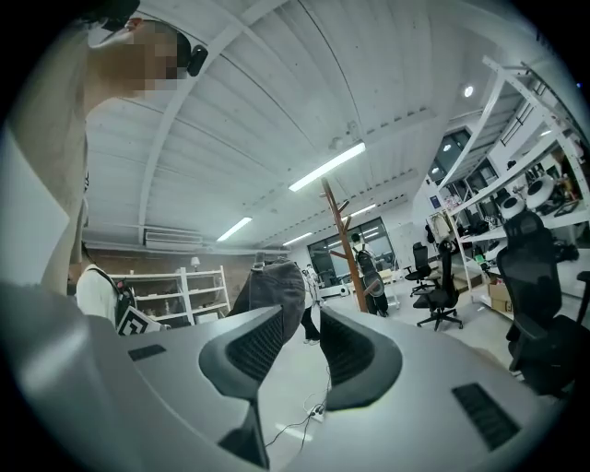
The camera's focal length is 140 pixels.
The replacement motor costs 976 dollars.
### Please report the distance between the lens and the point at pixel (348,244).
59 cm

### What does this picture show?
It is a fisheye view past a gripper's dark jaws into a bright workshop or office with people, shelves and chairs.

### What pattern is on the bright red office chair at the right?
The office chair there is black, not red.

### Along the camera's viewing axis, how much farther is pixel (302,248) than pixel (334,159)?
413 cm

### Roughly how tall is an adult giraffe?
An adult giraffe is usually about 4.3 to 5.5 metres tall.

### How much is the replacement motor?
976 dollars

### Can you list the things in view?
There are gripper jaws, office chairs, white shelves, a brown wooden post, ceiling lights, a dark grey garment, a cable on the floor and a few people.

### What distance is there between the point at pixel (348,244) and pixel (323,118)?
166 cm

### Taking 300 cm as the threshold, is pixel (323,118) beyond it from the camera?
No

